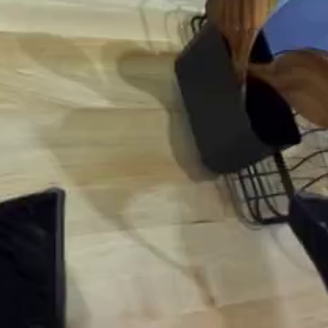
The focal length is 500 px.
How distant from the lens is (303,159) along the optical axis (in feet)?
2.296

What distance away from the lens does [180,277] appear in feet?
1.761

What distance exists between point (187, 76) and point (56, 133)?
0.159m

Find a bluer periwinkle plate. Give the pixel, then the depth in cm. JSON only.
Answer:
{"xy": [313, 9], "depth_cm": 66.0}

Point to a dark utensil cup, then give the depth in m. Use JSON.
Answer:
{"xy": [223, 100], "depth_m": 0.510}

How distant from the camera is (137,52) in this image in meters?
0.613

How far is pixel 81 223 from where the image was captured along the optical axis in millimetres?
495

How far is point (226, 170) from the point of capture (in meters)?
0.552

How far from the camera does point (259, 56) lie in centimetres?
53.7

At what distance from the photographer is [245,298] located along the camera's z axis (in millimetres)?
573

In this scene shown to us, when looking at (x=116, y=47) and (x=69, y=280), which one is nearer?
(x=69, y=280)

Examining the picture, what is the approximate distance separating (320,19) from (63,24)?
328 millimetres

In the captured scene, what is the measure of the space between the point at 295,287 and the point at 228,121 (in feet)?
0.753

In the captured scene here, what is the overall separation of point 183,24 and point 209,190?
22.7 centimetres

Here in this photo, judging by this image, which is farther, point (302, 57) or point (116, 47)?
point (116, 47)

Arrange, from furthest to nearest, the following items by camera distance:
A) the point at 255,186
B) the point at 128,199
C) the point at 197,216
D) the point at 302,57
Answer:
1. the point at 255,186
2. the point at 197,216
3. the point at 128,199
4. the point at 302,57

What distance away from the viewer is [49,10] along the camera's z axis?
0.565 meters

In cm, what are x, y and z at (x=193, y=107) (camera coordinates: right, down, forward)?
(3.0, -6.2, 56.3)

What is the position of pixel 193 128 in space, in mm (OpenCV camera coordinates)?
(30, -39, 568)
